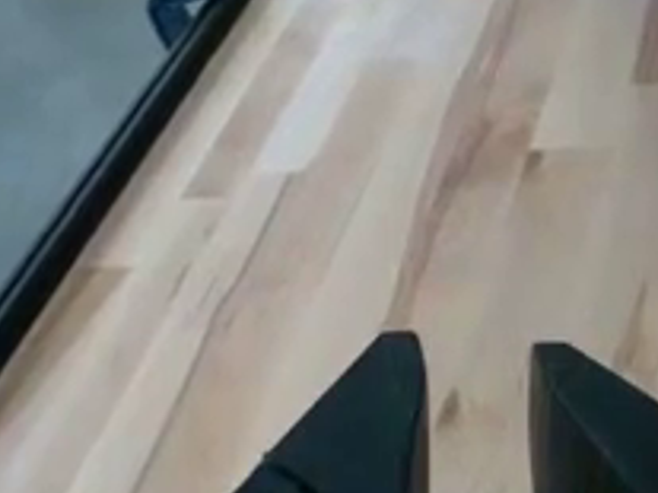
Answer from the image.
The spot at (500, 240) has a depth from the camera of 18.7 inches.
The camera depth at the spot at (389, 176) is 21.4 inches.
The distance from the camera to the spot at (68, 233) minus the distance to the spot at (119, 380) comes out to 3.8 inches.
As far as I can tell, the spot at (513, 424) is 15.7 inches from the camera.
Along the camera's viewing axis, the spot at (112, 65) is 116.2 inches out.
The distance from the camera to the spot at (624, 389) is 3.6 inches.
